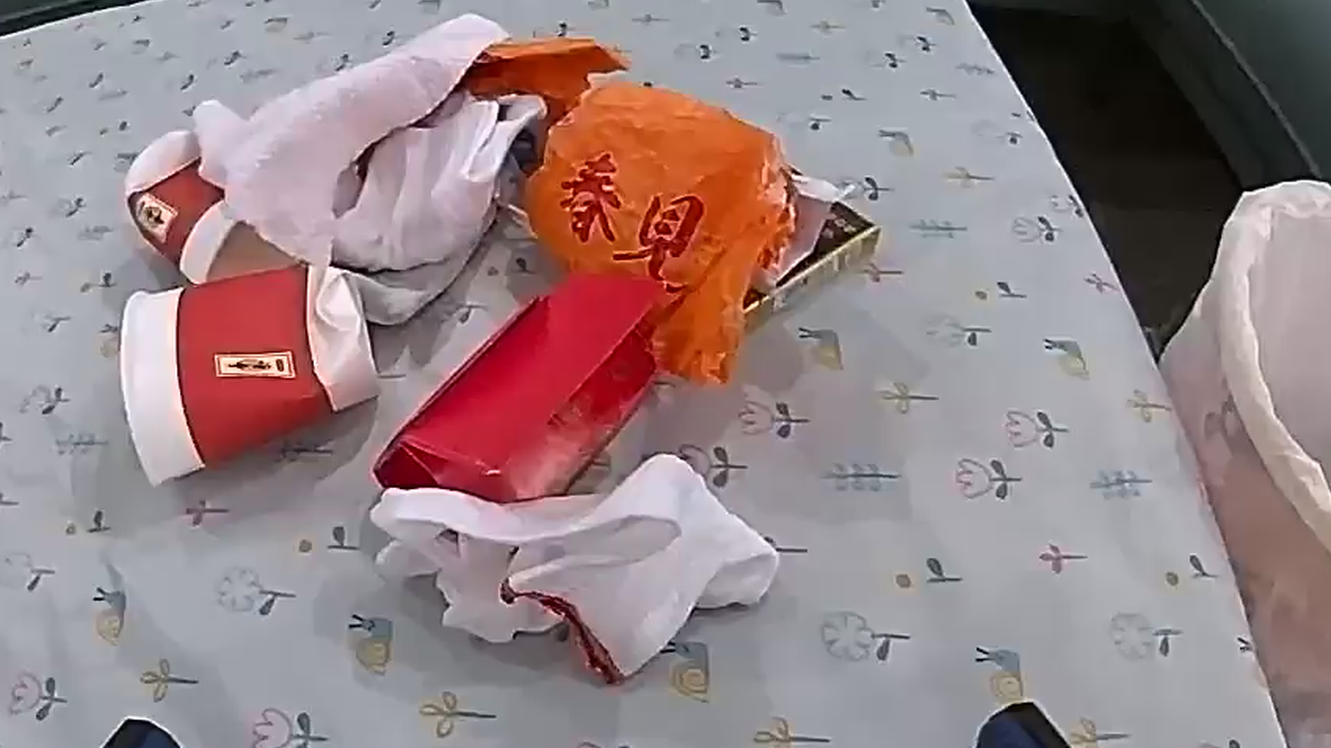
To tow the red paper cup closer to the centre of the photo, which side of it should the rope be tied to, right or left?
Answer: right
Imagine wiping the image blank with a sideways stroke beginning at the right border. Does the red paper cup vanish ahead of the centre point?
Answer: no
